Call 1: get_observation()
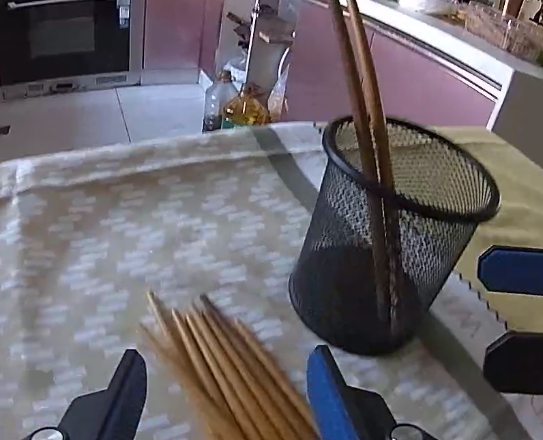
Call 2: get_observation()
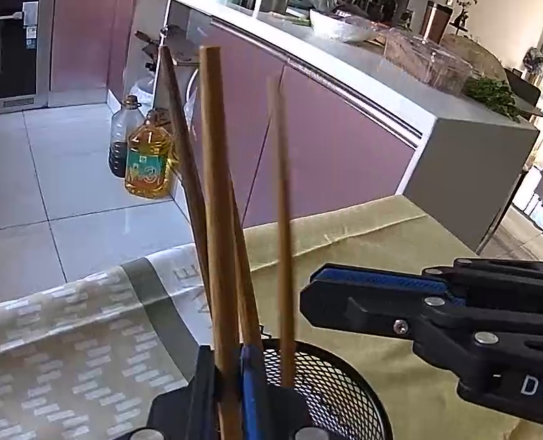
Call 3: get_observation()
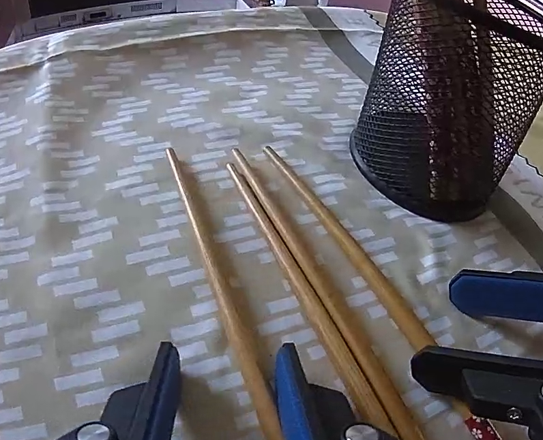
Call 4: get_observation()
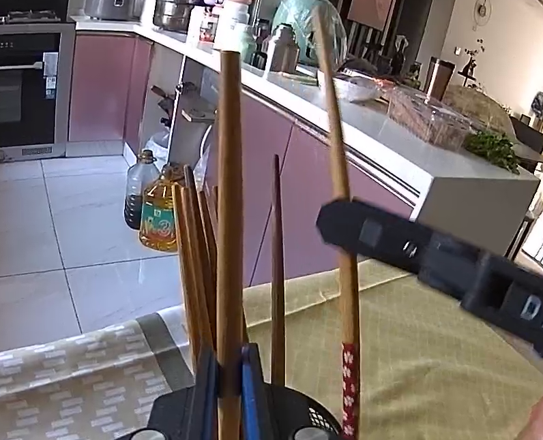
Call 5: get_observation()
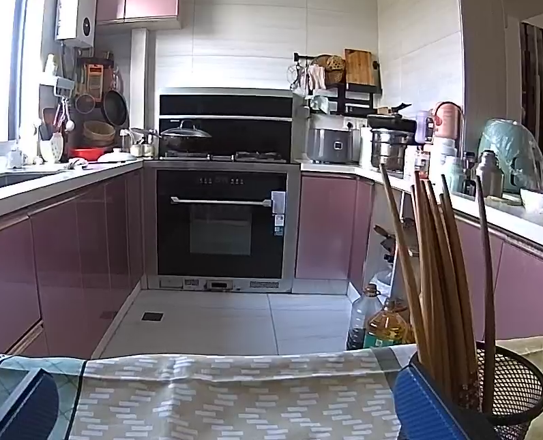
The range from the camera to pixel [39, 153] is 206 centimetres.
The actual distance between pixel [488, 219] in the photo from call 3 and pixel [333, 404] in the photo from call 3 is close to 15 centimetres.
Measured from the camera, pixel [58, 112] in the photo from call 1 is 193 centimetres away.
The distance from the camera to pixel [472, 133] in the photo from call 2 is 76 centimetres.
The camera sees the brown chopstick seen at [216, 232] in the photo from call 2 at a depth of 10 centimetres.
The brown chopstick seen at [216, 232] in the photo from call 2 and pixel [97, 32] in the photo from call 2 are 233 centimetres apart.
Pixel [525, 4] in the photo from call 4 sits 434 centimetres from the camera.
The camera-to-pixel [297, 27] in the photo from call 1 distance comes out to 133 centimetres.
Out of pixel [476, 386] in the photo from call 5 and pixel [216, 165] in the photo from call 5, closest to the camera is pixel [476, 386] in the photo from call 5.
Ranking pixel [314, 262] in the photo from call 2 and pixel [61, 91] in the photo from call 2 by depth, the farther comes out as pixel [61, 91] in the photo from call 2.
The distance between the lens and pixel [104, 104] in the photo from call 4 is 219 centimetres.
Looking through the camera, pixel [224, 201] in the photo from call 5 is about 243 centimetres away.
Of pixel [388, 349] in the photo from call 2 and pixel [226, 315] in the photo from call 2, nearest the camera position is pixel [226, 315] in the photo from call 2.
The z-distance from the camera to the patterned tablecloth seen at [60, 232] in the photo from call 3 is 15 centimetres.
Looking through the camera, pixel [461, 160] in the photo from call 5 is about 152 centimetres away.
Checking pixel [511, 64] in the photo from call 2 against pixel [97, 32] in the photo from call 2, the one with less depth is pixel [97, 32] in the photo from call 2.
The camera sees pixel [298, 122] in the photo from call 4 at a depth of 103 centimetres.
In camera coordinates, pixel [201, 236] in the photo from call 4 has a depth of 20 centimetres.
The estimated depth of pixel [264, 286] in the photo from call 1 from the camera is 24 centimetres.
